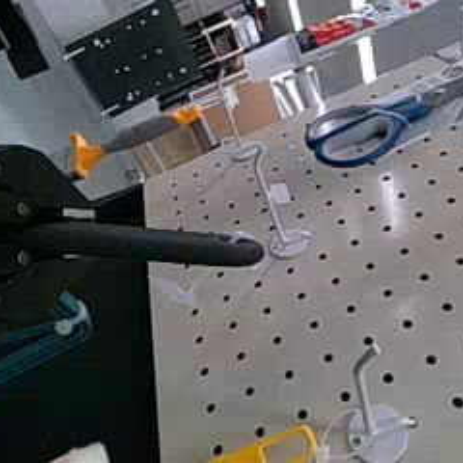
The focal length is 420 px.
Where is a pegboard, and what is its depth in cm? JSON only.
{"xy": [134, 58], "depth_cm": 437.5}
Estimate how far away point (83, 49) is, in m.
4.099
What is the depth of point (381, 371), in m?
0.264
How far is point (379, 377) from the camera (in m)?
0.262
